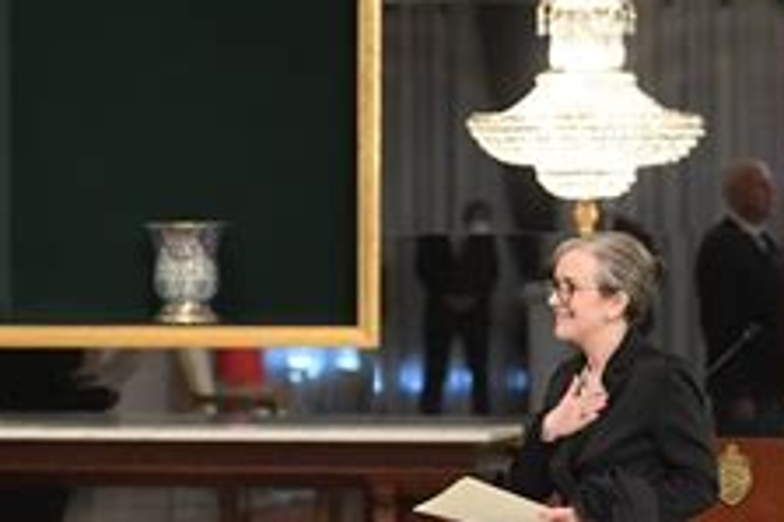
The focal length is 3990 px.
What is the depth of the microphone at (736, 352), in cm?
1157.0
